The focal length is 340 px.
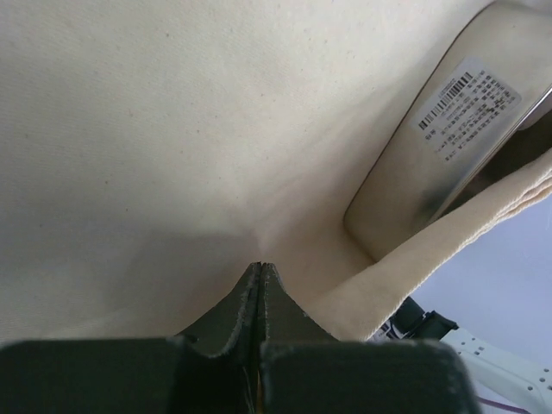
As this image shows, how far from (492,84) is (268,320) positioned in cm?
12.9

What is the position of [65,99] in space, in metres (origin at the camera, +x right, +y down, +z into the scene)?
(-0.044, -0.022, 0.067)

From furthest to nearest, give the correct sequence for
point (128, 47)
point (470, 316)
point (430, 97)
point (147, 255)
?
point (470, 316) → point (430, 97) → point (147, 255) → point (128, 47)

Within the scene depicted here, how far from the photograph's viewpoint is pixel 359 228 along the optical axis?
0.700 feet

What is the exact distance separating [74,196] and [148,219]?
2.5cm

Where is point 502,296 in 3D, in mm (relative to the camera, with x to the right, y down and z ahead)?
(524, 205, 790)

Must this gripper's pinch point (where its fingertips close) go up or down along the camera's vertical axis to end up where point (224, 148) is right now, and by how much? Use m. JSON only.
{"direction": "up", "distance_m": 0.043}

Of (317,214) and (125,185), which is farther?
(317,214)

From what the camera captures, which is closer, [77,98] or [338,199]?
[77,98]

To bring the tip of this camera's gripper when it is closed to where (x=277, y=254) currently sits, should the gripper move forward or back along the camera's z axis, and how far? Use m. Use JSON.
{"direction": "forward", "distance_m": 0.040}

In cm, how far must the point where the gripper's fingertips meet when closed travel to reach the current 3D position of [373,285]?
5.1

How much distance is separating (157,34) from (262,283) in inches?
3.08

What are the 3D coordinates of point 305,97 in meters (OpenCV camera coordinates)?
(0.008, -0.037, 0.111)

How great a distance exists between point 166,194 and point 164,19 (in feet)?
0.164

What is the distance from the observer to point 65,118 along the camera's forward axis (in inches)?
2.76

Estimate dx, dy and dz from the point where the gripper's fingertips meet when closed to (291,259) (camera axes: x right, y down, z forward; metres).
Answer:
(0.014, 0.006, 0.057)

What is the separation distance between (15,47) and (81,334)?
10.6 cm

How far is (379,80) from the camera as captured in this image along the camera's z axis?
132 mm

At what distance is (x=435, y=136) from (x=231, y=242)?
107mm

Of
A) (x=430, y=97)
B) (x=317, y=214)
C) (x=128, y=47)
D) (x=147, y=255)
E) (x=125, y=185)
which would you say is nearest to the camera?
(x=128, y=47)

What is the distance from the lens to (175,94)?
0.082 m

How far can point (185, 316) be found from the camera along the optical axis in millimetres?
169

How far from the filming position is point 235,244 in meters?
0.151

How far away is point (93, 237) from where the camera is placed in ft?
0.318

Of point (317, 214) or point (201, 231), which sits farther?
point (317, 214)

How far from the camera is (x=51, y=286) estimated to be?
10.0 cm

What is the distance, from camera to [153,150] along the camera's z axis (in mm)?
89
